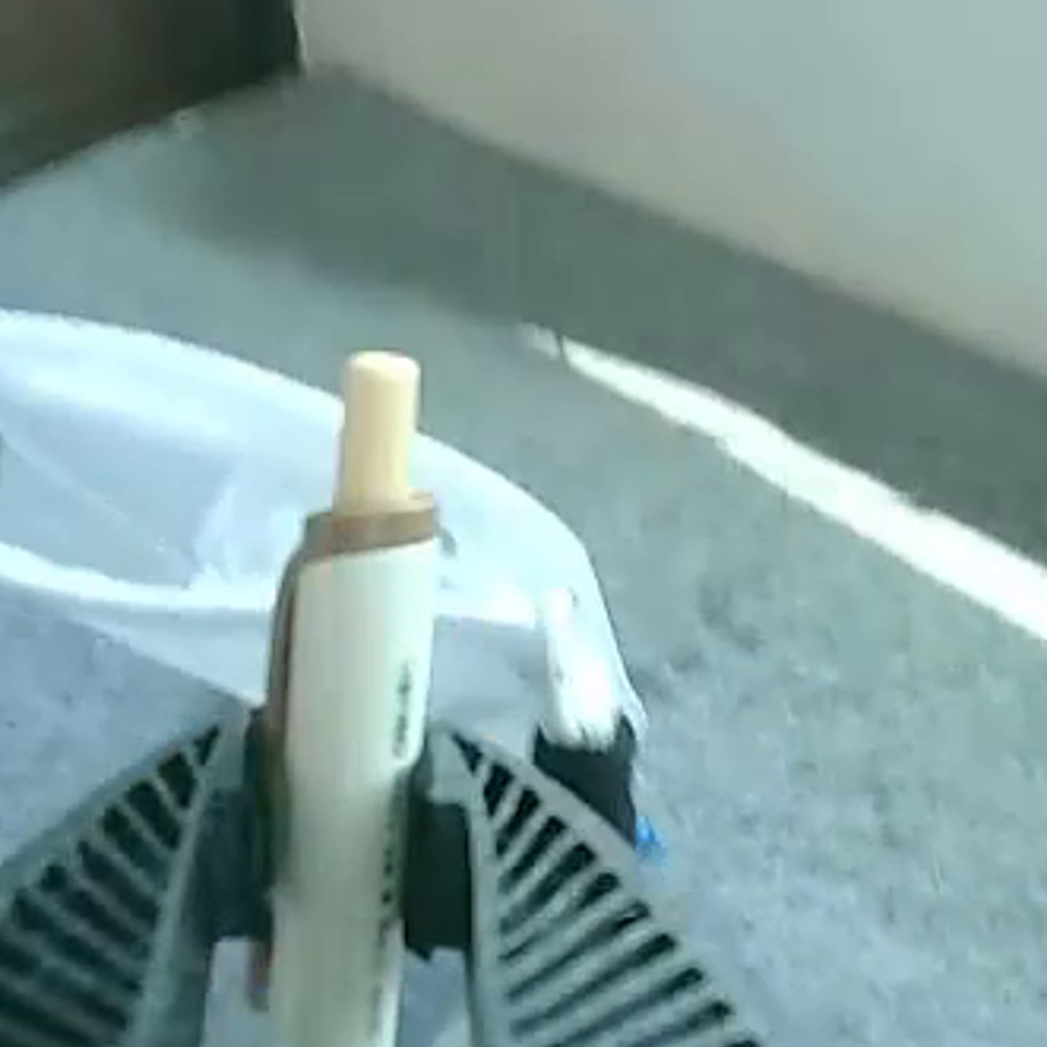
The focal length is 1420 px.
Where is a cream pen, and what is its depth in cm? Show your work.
Pixel: (336, 776)
Endpoints: (276, 796), (402, 805)
Span in the image = √((402 - 276)² + (805 - 796)²) = 126 px
Physical span ≈ 1.1 cm
Depth = focal length · physical span / span in the image = 1420 · 1.1 / 126 = 12.4 cm
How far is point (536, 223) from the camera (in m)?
0.630
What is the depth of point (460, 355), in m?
0.553
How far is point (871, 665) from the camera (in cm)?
41.9
